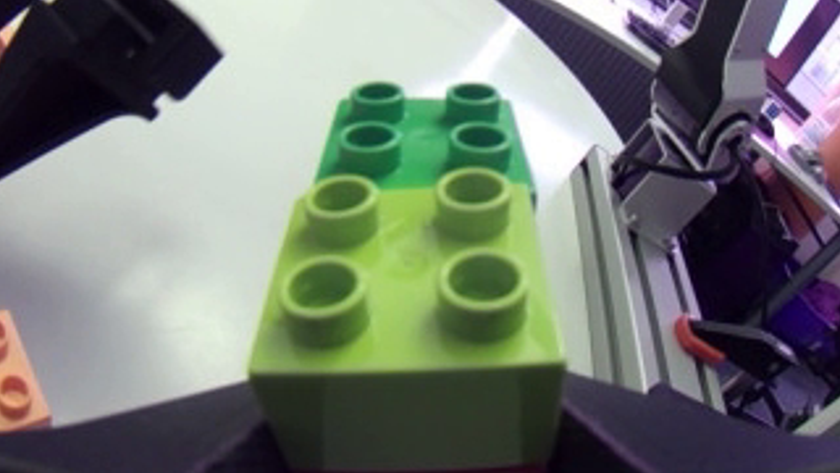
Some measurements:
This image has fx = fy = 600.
the lime brick seen at (408, 350) breadth ... 0.03 meters
the lime brick seen at (408, 350) depth estimate ... 0.07 meters
